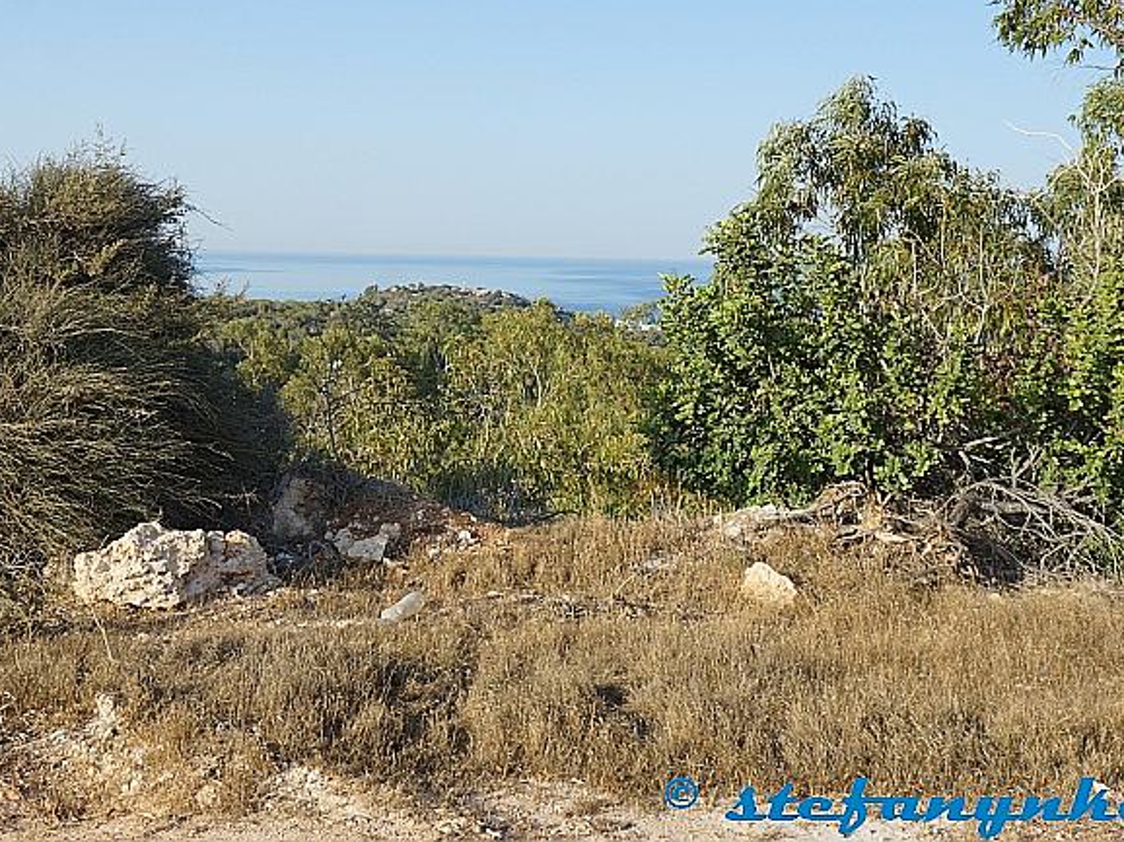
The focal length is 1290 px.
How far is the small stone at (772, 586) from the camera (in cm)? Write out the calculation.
Endpoints: (743, 572), (793, 603)
Actual size ≈ 36.8 cm
Size in pixels = √((793 − 743)² + (603 − 572)²) = 59 px
Depth = focal length × actual size / size in pixels = 1290 × 36.8 / 59 = 804.6 cm
